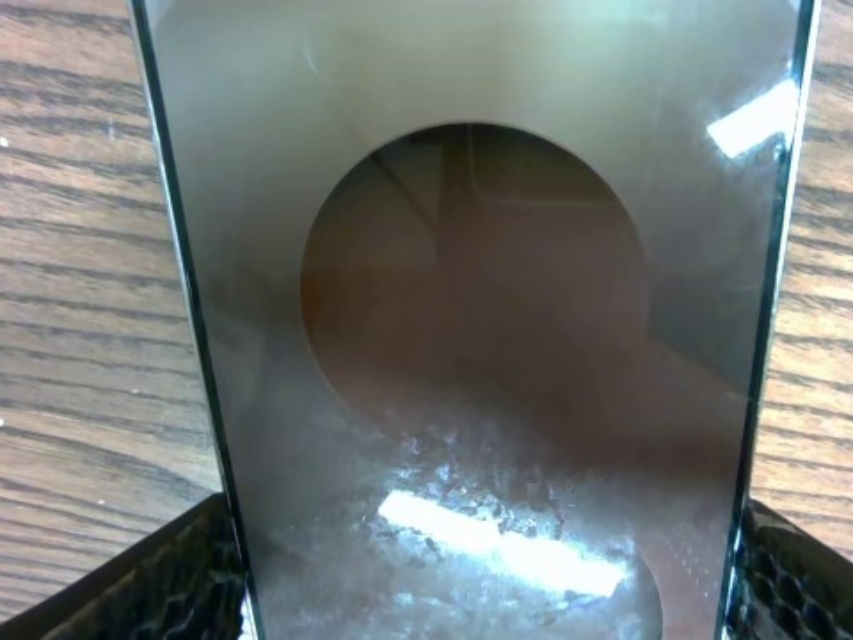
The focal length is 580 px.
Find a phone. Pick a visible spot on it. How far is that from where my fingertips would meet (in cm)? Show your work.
Where the fingertips would meet: at (487, 525), depth: about 9.5 cm
Phone: at (478, 176), depth: about 7.0 cm
Ahead = object depth - fingertip depth = 7.0 - 9.5 = -2.5 cm
Right of the fingertips: about -0.1 cm
Down from the fingertips: about -5.1 cm
Straight-line distance = sqrt(ahead^2 + right^2 + down^2) = sqrt((-2.5)^2 + (-0.1)^2 + (-5.1)^2) = 5.7 cm
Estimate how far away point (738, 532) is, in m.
0.087
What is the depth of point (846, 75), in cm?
10.7
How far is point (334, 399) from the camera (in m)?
0.080
